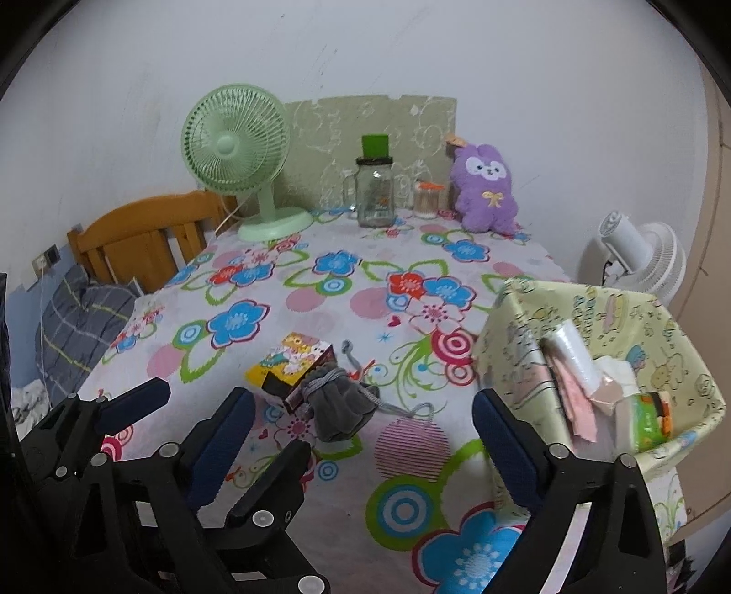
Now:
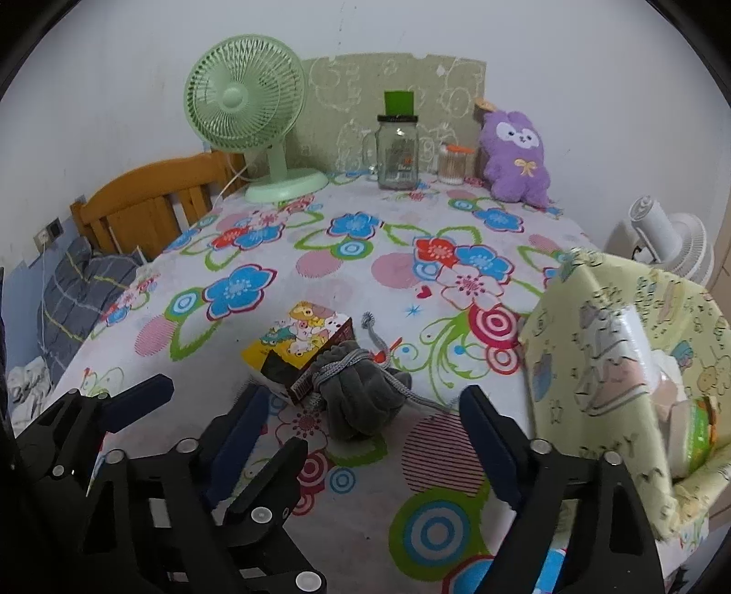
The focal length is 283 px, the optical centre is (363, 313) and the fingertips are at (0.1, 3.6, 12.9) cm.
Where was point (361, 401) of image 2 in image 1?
[340, 407]
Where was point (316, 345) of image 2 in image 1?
[304, 367]
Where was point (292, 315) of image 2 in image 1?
[284, 343]
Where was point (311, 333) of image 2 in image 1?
[301, 358]
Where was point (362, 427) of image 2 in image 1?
[342, 428]
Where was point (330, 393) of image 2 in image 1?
[316, 402]
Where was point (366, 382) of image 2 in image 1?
[344, 393]
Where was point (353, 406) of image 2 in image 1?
[334, 411]
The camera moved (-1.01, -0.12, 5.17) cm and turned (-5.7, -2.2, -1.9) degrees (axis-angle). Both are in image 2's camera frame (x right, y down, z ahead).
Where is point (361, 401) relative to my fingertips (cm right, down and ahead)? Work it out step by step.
Same point in image 1: (340, 407)
Lens distortion: small
Without the rotation = (340, 407) rotated by (5.7, 2.2, 1.9) degrees = (349, 376)
Disparity in y = 376 - 401 = -25 px
Pixels from centre = 376 - 313 = 63 px
Depth = (focal length · move down - pixels from centre · move ahead) / disparity = (283 · (-0.12) - 63 · 5.17) / (-25) = (-33.96 - 325.71) / (-25) = -359.67 / (-25) = 14.4 cm
Right of the camera ≈ -0.1 cm
Down from the camera ≈ 4.7 cm
Offset = (right, down, depth) - fingertips = (-0.1, 4.7, 14.4) - (0.1, 3.6, 12.9) = (-0.2, 1.1, 1.5) cm
If I closed now, would that point be between the fingertips? maybe
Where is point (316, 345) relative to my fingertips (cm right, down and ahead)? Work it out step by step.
Same point in image 1: (304, 367)
Lens distortion: small
Without the rotation = (304, 367) rotated by (5.7, 2.2, 1.9) degrees = (315, 336)
Disparity in y = 336 - 345 = -9 px, too small to triangulate
Depth by eye ≈ 18.7 cm
Right of the camera = (x - centre x) · depth / focal length = (316 - 363) · 18.7 / 283 = -3.1 cm
Down from the camera = (y - centre y) · depth / focal length = (345 - 313) · 18.7 / 283 = 2.1 cm
Offset = (right, down, depth) - fingertips = (-3.1, 2.1, 18.7) - (0.1, 3.6, 12.9) = (-3.2, -1.5, 5.8) cm
If I closed now, would that point be between the fingertips? no
